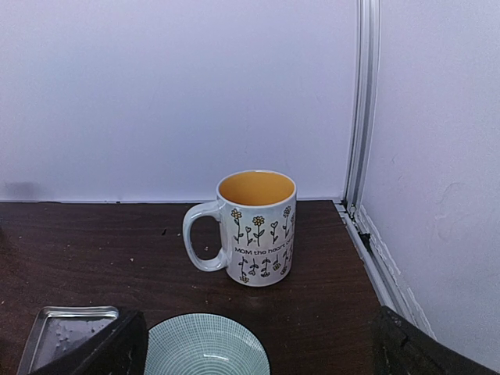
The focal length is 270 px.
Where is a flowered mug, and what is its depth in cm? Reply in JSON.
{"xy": [252, 208], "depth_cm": 24.9}
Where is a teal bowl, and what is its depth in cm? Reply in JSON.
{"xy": [190, 344], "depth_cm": 20.0}
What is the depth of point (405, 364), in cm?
6.3
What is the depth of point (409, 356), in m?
0.060
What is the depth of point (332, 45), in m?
0.399
